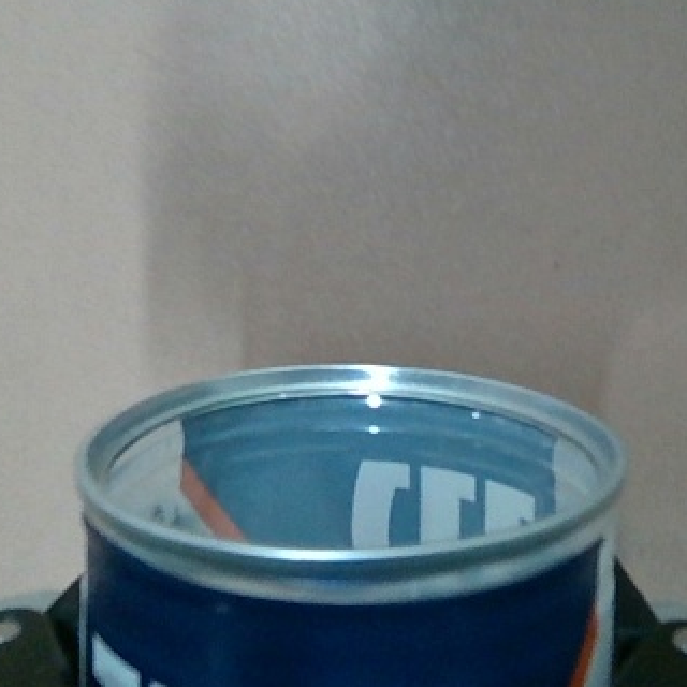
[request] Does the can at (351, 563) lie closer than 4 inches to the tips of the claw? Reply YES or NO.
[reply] YES
